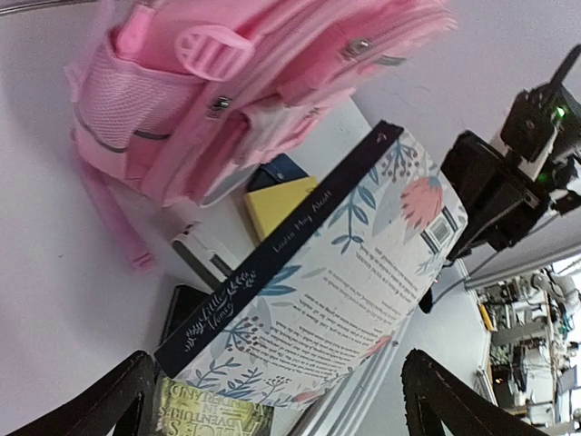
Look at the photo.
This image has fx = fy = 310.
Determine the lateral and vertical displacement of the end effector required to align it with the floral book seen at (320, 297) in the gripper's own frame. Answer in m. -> right by 0.02 m; down by 0.03 m
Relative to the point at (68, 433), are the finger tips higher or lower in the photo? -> higher
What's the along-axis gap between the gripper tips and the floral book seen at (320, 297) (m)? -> approx. 0.07 m
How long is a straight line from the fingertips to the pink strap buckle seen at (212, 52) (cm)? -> approx. 16 cm
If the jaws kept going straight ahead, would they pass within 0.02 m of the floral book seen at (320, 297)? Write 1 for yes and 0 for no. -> 0
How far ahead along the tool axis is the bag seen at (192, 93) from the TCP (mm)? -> approx. 145 mm
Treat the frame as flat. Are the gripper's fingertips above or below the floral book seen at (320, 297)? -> below
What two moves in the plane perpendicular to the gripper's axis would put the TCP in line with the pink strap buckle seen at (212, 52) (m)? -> left by 0.04 m; up by 0.10 m
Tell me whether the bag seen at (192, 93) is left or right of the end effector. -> left
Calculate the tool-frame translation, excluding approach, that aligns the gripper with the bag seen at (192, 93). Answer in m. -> left by 0.06 m; up by 0.08 m
